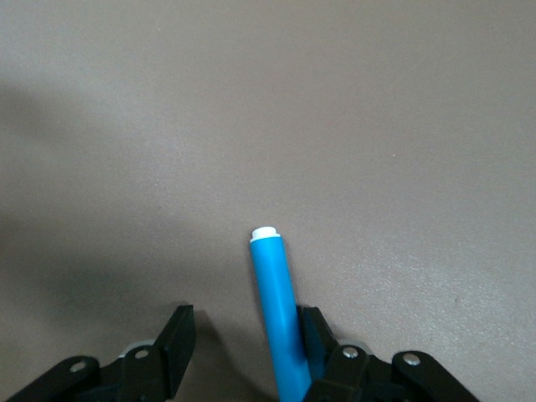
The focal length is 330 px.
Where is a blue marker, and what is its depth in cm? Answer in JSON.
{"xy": [293, 378], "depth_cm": 14.0}
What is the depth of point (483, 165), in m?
0.170
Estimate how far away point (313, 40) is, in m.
0.195
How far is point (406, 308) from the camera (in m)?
0.154
